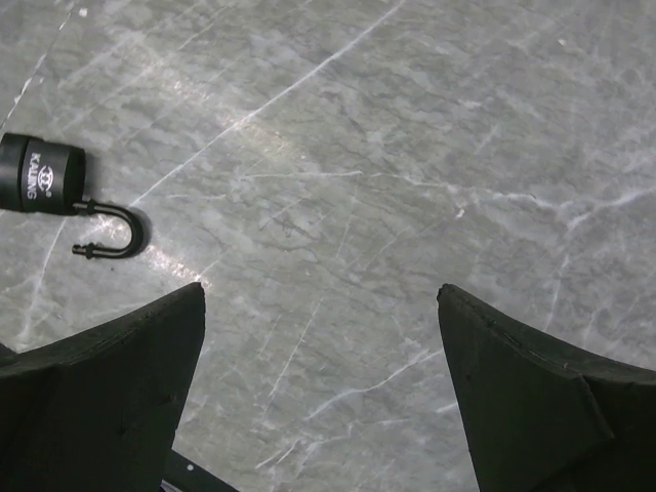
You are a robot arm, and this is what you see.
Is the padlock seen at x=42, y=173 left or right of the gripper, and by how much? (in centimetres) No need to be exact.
Roughly 20 cm to the left.
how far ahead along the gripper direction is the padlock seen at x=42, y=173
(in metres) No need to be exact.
I'd say 0.14 m.
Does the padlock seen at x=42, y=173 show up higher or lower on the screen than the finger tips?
In the image, the padlock seen at x=42, y=173 appears higher than the finger tips.
